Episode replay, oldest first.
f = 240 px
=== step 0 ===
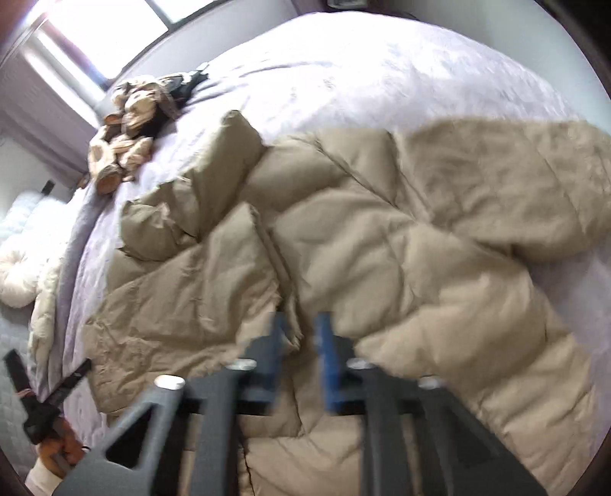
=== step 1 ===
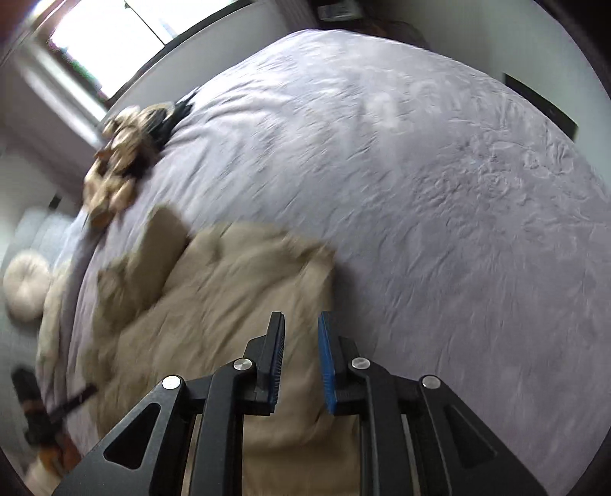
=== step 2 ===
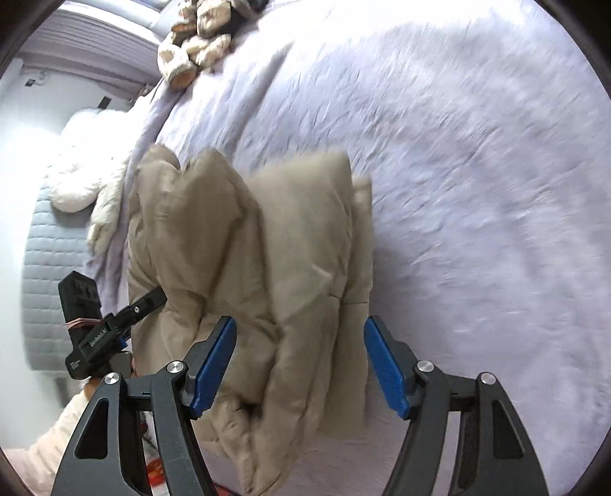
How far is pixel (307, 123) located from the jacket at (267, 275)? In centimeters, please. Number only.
20.2
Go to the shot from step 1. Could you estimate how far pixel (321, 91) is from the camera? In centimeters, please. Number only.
36.2
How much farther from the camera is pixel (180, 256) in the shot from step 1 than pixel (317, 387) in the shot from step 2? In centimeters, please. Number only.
14.1
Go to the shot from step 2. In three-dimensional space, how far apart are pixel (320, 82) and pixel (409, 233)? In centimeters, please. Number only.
22.0
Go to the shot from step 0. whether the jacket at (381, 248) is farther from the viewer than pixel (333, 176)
no
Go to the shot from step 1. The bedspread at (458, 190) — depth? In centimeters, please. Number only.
17.8
